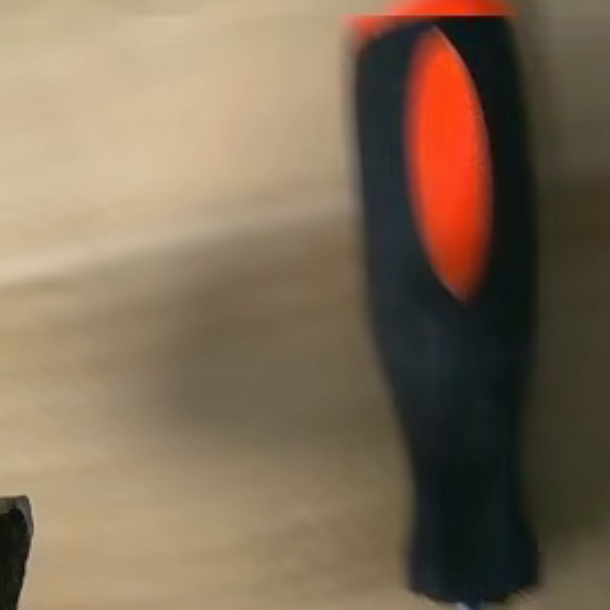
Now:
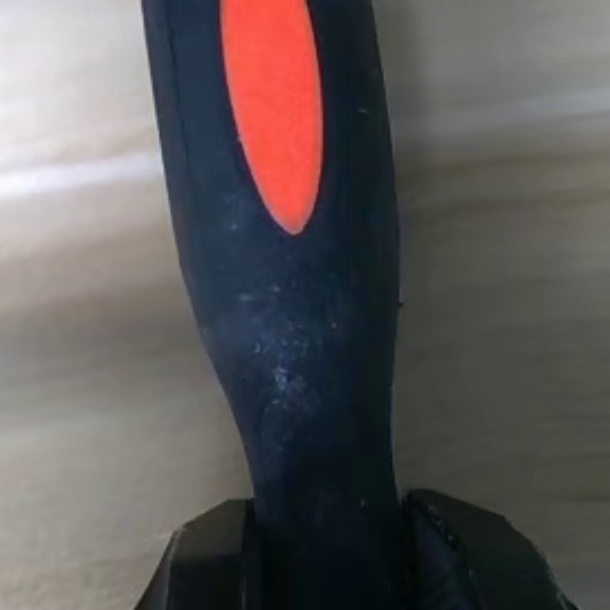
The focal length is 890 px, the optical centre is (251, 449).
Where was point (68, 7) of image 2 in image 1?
[226, 86]
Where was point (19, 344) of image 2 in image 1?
[190, 363]
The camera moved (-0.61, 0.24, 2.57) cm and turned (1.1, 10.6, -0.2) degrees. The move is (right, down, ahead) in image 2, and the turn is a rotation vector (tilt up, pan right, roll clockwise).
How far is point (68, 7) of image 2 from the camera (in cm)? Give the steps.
In image 1: (226, 86)
Lens distortion: small
Corrected for the turn = (226, 86) rotated by (-1.1, -10.6, 0.2) degrees = (61, 98)
Parallax in y = 98 - 7 = 91 px
Pixels from centre = 98 - 449 = -351 px
Depth = (focal length · move down - pixels from centre · move ahead) / parallax = (890 · 0.24 - (-351) · 2.57) / 91 = (213.6 - (-902.07)) / 91 = 1115.67 / 91 = 12.3 cm
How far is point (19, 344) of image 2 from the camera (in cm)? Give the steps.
In image 1: (190, 363)
Lens distortion: small
Corrected for the turn = (190, 363) rotated by (-1.1, -10.6, 0.2) degrees = (21, 377)
Parallax in y = 377 - 344 = 33 px
Pixels from centre = 377 - 449 = -72 px
Depth = (focal length · move down - pixels from centre · move ahead) / parallax = (890 · 0.24 - (-72) · 2.57) / 33 = (213.6 - (-185.04)) / 33 = 398.64 / 33 = 12.1 cm
